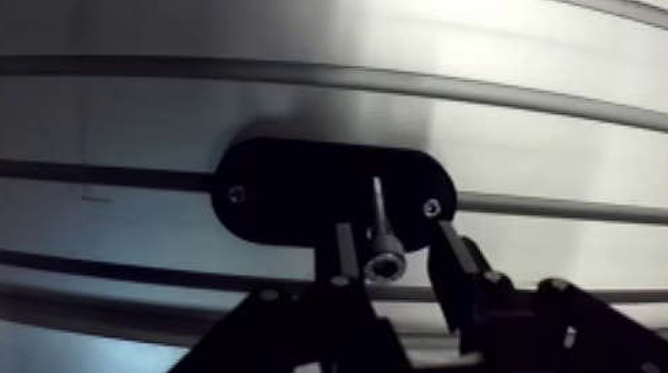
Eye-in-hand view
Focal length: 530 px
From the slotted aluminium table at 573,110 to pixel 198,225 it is 18.0 cm.
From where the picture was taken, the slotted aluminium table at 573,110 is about 22.3 cm away.
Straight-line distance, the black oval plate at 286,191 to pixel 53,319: 14.2 cm.
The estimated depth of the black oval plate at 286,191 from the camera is 21.6 cm.
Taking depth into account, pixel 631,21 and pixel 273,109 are 16.9 cm apart.
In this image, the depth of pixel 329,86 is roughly 21.1 cm.
